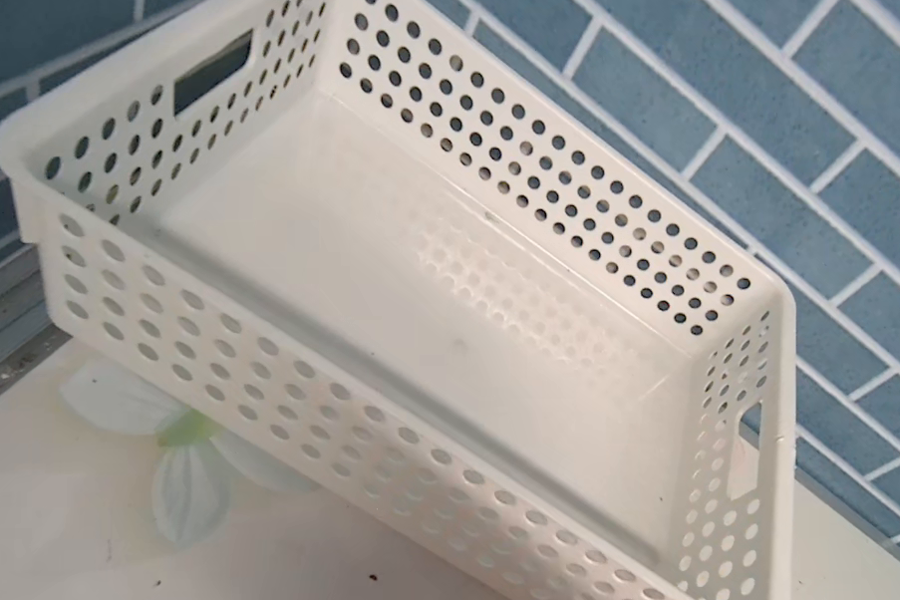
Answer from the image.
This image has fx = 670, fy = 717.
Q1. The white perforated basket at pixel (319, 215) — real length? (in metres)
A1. 0.345 metres.

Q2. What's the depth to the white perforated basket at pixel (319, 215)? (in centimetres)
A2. 37.2 centimetres.

